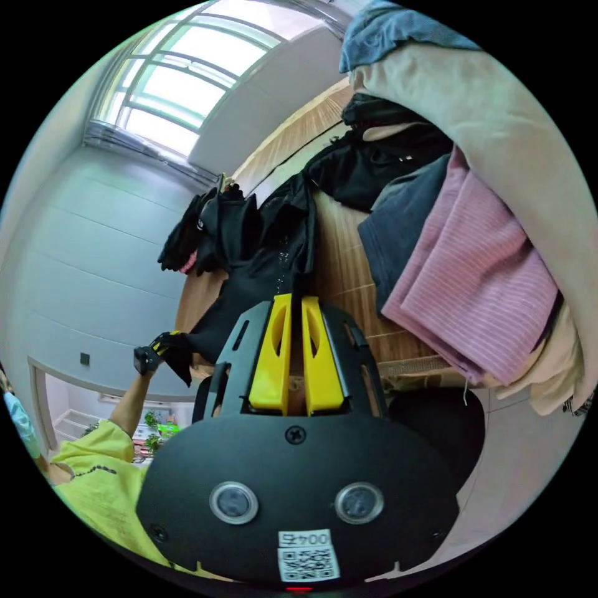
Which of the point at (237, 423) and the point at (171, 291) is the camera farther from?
The point at (171, 291).
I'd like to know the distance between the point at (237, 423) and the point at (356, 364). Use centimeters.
5.4 centimetres.
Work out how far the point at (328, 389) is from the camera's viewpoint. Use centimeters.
6.4 centimetres.
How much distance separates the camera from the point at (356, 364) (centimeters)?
7.3 centimetres.
